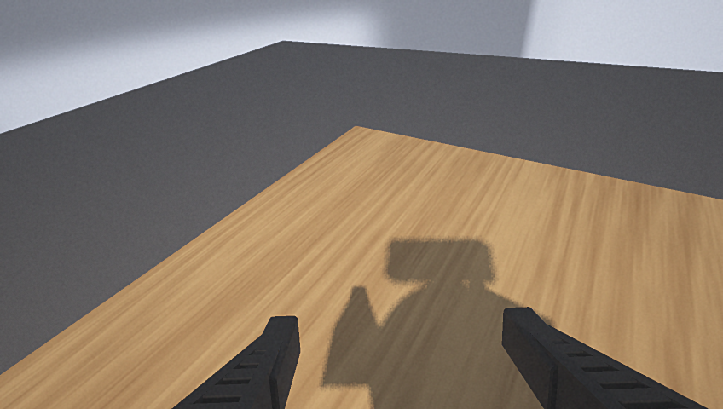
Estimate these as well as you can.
The gap from the gripper tips to point (582, 204) is around 10 inches.
The distance separating point (680, 241) from the fingertips is 10 inches.
Measured left/right from the fingertips, point (247, 273) sits 4 inches to the left.
In the gripper's forward direction, the gap from the tips to point (247, 273) measures 6 inches.
